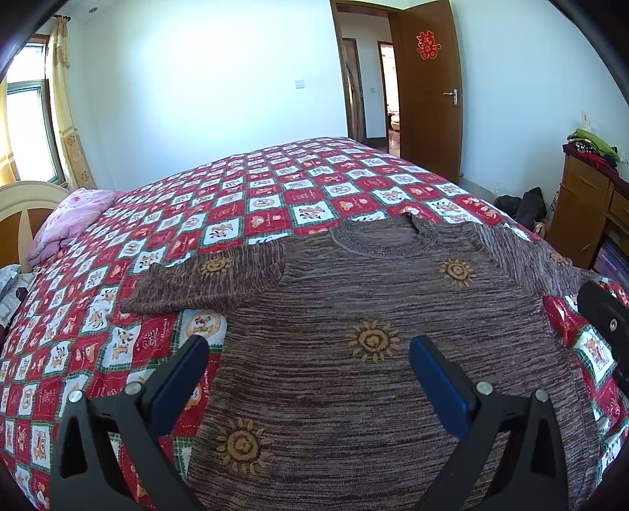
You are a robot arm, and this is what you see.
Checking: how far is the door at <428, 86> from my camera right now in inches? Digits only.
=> 65.3
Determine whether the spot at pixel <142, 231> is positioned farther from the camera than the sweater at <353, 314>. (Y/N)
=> Y
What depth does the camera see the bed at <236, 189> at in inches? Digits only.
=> 26.9
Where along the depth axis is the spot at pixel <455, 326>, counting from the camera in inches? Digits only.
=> 8.9
